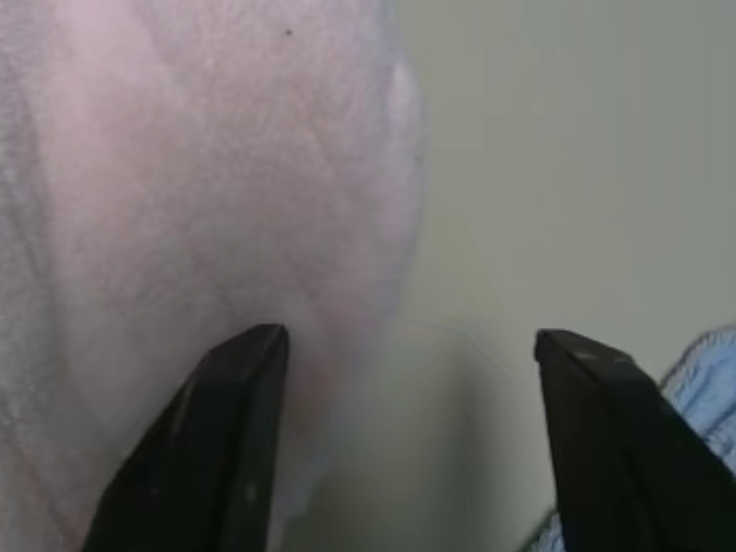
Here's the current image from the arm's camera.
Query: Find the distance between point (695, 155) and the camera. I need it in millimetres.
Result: 205 mm
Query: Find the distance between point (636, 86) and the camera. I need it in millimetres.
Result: 194 mm
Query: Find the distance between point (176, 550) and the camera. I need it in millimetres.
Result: 75 mm
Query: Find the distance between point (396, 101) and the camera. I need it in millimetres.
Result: 153 mm
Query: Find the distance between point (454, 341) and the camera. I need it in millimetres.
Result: 162 mm
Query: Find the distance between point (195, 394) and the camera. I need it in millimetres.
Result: 100 mm
